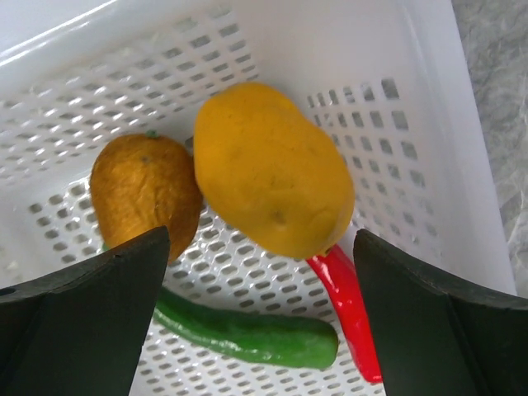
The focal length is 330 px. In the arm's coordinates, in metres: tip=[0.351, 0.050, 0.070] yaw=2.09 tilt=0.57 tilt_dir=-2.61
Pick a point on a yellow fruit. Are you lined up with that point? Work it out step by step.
Yellow fruit: pixel (272, 173)
Spot straight below the gripper: (258, 236)
Offset right in the image ~ 0.007 m
Offset up in the image ~ 0.032 m
Image right, in the arm's axes = (cos(yaw), sin(yaw)) = (cos(2.09), sin(2.09)) = (-0.496, 0.868)
Image up, in the arm's axes = (-sin(yaw), cos(yaw)) = (-0.868, -0.496)
Move = offset right * image right + offset up * image up = 0.007 * (-0.496, 0.868) + 0.032 * (-0.868, -0.496) = (-0.031, -0.010) m
New position = tip + move = (0.351, 0.050) + (-0.031, -0.010) = (0.320, 0.040) m
Distance to move = sqrt((-0.031)**2 + (-0.010)**2) = 0.033 m
Lined up (within 0.02 m)? 0.033 >= 0.02, so no
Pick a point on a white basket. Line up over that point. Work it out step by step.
White basket: pixel (373, 69)
Spot straight below the gripper: (258, 236)
Offset right in the image ~ 0.039 m
Offset up in the image ~ 0.070 m
Image right, in the arm's axes = (cos(yaw), sin(yaw)) = (cos(2.09), sin(2.09)) = (-0.496, 0.868)
Image up, in the arm's axes = (-sin(yaw), cos(yaw)) = (-0.868, -0.496)
Move = offset right * image right + offset up * image up = 0.039 * (-0.496, 0.868) + 0.070 * (-0.868, -0.496) = (-0.080, -0.001) m
New position = tip + move = (0.351, 0.050) + (-0.080, -0.001) = (0.271, 0.049) m
Distance to move = sqrt((-0.080)**2 + (-0.001)**2) = 0.080 m
Already lined up (within 0.02 m)? 0.080 >= 0.02, so no
